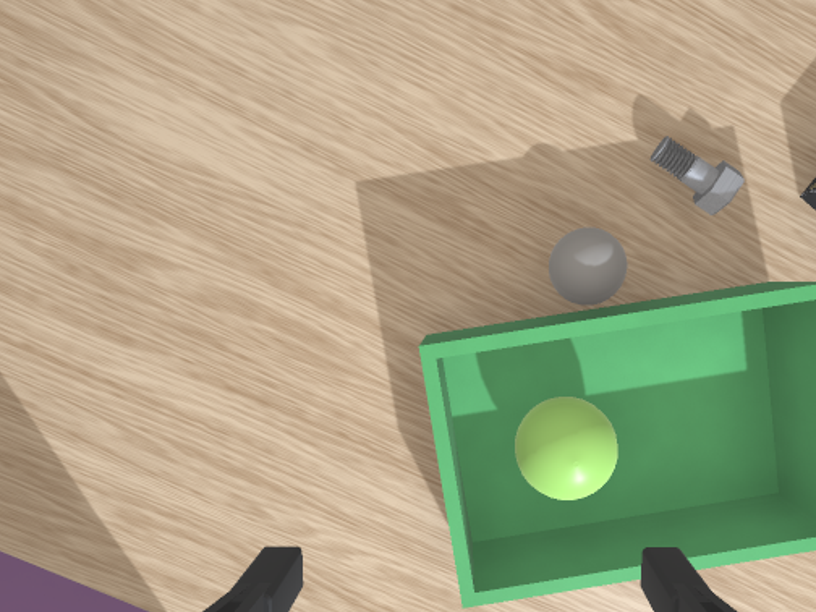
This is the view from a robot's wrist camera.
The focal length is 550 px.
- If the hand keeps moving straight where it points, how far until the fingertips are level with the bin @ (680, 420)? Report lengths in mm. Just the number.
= 203
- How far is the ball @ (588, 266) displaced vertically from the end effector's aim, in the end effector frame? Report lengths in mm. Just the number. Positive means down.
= -76
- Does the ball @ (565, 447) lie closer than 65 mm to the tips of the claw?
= no
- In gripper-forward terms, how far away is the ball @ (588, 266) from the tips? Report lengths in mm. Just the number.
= 163
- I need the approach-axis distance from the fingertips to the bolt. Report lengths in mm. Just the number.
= 187
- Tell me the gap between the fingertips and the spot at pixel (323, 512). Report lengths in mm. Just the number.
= 233
